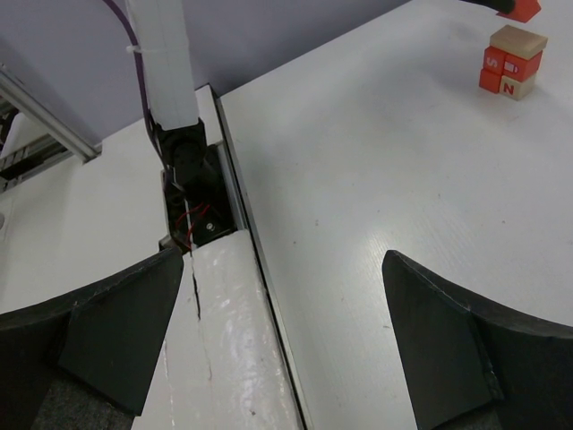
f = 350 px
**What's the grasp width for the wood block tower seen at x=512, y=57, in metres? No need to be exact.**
Around 0.07 m, I'd say.

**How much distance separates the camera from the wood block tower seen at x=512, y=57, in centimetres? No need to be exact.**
44 cm or so.

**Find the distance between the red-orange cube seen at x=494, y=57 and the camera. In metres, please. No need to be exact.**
Somewhere near 0.46 m.

